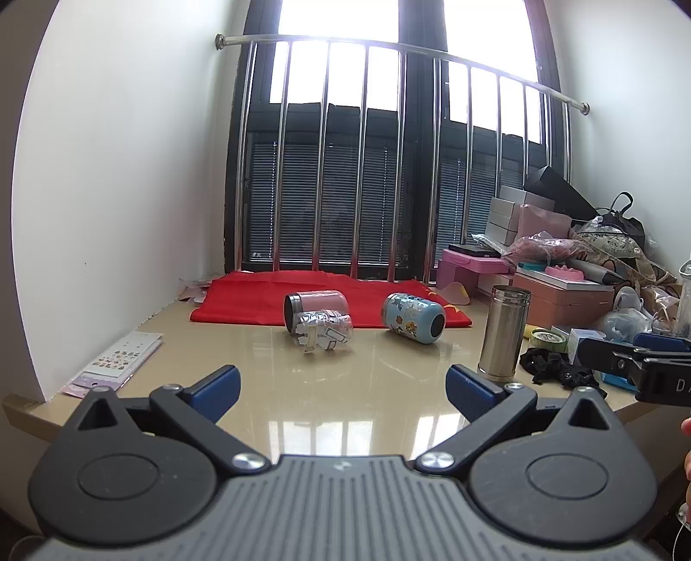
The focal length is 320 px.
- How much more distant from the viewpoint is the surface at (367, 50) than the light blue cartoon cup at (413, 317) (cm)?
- 29.4 centimeters
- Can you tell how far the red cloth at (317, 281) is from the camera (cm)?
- 90.0 centimeters
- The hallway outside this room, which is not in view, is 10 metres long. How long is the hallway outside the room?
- The hallway is 10 metres long.
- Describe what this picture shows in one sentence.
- A gripper with two dark jaws faces a glossy beige surface by a barred window, where several cups and a red cloth lie near a pile of boxes and bags.
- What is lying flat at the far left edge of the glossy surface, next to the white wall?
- It is a flat, mostly white booklet or stack of printed sheets.
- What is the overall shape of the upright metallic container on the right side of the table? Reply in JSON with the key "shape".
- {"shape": "cylinder"}
